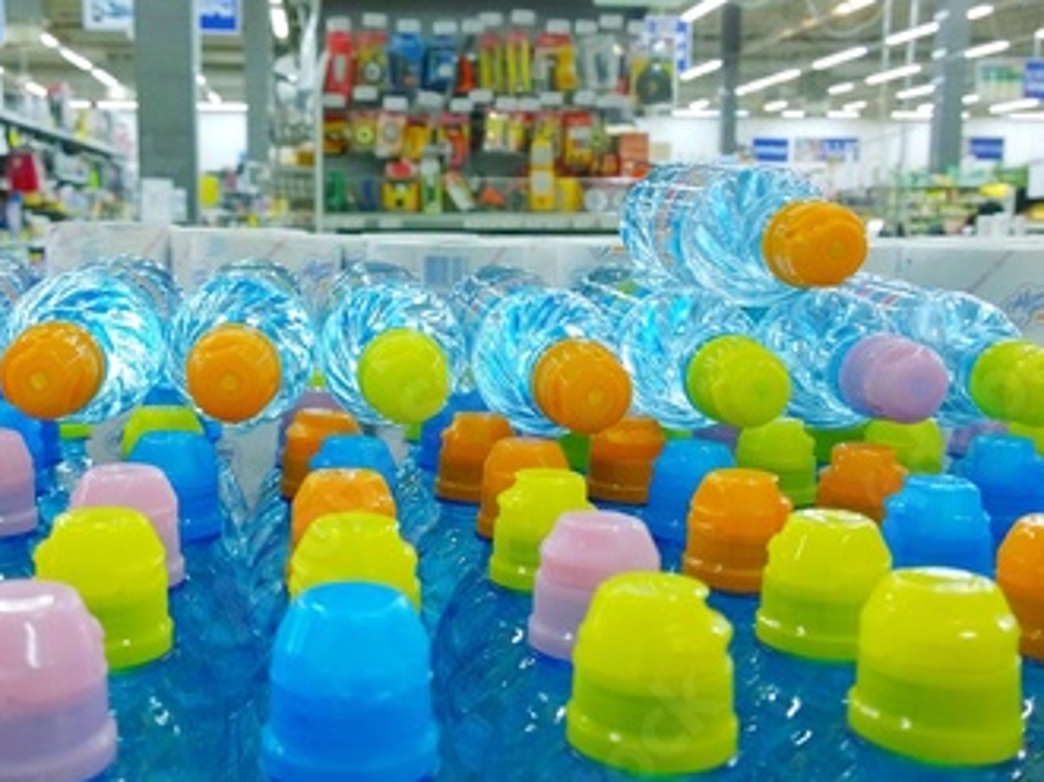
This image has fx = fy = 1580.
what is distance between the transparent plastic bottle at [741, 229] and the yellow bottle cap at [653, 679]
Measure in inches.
That's roughly 10.8 inches.
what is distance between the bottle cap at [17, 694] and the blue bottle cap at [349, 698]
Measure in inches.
That's roughly 2.4 inches.
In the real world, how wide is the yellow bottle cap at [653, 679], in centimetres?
3.8 centimetres wide.
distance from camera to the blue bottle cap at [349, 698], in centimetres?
Close to 28.9 centimetres.
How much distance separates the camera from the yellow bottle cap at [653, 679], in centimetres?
29.9 centimetres, roughly.
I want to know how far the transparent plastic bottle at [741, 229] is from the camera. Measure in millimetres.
Around 543 millimetres.
